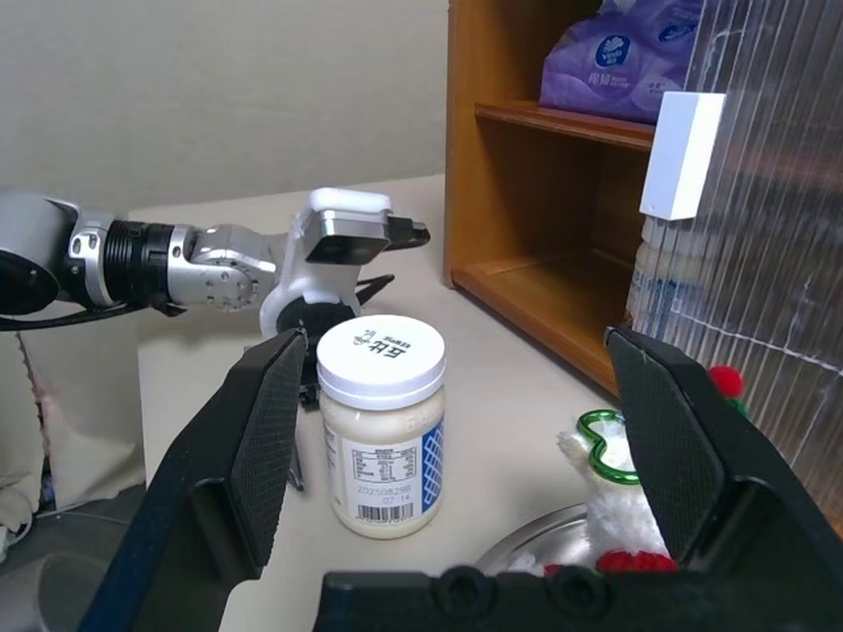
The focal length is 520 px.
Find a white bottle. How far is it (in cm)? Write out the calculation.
Pixel: (382, 362)
Endpoints: (381, 315), (381, 537)
Apparent span = 537 - 315 = 222 px
Physical span ≈ 9.9 cm
Distance from the camera = focal length · physical span / apparent span = 520 · 9.9 / 222 = 23.2 cm
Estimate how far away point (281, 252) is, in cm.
35.1
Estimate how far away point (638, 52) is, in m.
0.29
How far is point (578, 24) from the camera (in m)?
0.33
